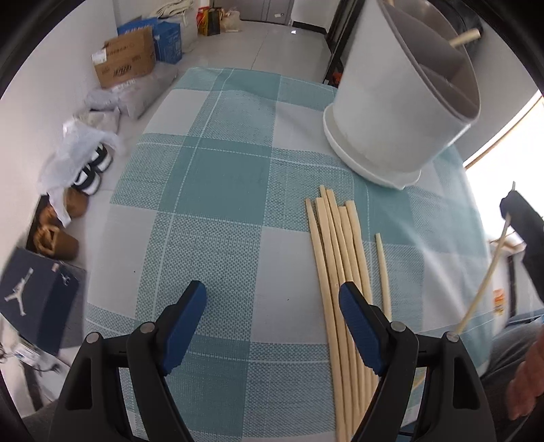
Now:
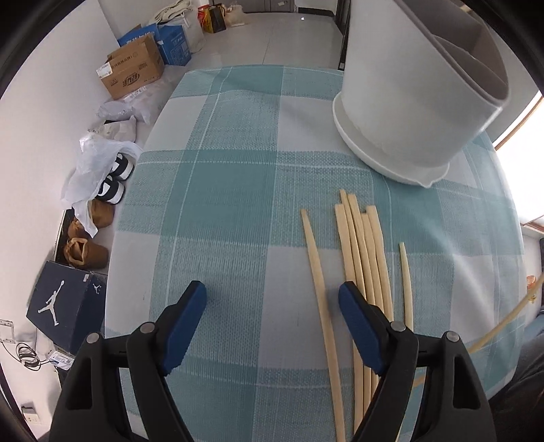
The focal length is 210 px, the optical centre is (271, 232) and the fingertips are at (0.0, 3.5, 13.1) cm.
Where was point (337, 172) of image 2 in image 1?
[323, 170]
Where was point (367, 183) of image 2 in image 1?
[349, 182]
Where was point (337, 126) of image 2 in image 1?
[326, 132]
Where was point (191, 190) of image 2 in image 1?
[191, 172]
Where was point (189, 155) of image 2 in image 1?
[191, 141]
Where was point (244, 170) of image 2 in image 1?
[242, 160]
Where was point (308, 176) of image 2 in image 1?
[298, 171]
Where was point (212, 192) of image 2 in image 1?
[212, 176]
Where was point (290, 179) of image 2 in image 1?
[283, 172]
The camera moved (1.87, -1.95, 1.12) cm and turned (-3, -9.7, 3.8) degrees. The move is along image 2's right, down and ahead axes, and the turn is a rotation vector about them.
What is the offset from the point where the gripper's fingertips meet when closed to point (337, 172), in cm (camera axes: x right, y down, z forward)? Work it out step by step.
Match in image 1: (323, 170)
Lens distortion: small
Corrected for the turn = (323, 170) rotated by (3, 9.7, -3.8) degrees = (359, 149)
Disparity in y = 149 - 172 = -23 px
Pixels from centre = 149 - 232 = -83 px
Depth = (focal length * move down - pixels from centre * move ahead) / disparity = (210 * (-1.95) - (-83) * 1.12) / (-23) = (-409.5 - (-92.96)) / (-23) = -316.54 / (-23) = 13.8 cm
Right of the camera ~ 4.6 cm
Down from the camera ~ -4.2 cm
Offset = (right, down, depth) - fingertips = (4.6, -4.2, 13.8) - (0.0, 3.5, 13.1) = (4.6, -7.7, 0.7) cm
Between the fingers? no
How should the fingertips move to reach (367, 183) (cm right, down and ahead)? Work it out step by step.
Match in image 1: (349, 182)
Lens distortion: small
Corrected for the turn = (349, 182) rotated by (3, 9.7, -3.8) degrees = (390, 159)
Disparity in y = 159 - 183 = -24 px
Pixels from centre = 159 - 232 = -73 px
Depth = (focal length * move down - pixels from centre * move ahead) / disparity = (210 * (-1.95) - (-73) * 1.12) / (-24) = (-409.5 - (-81.76)) / (-24) = -327.74 / (-24) = 13.7 cm
Right of the camera ~ 6.9 cm
Down from the camera ~ -3.5 cm
Offset = (right, down, depth) - fingertips = (6.9, -3.5, 13.7) - (0.0, 3.5, 13.1) = (6.9, -7.0, 0.6) cm
Between the fingers? no
